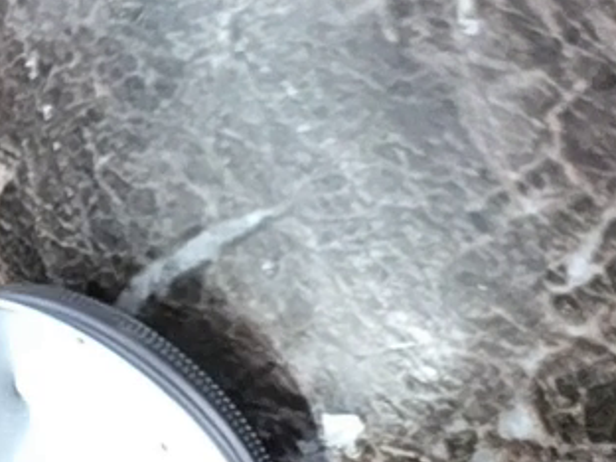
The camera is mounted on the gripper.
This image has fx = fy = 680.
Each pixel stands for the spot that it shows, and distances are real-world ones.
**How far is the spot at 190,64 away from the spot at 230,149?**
1.3cm

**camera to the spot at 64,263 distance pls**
11.0cm

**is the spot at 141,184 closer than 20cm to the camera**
yep

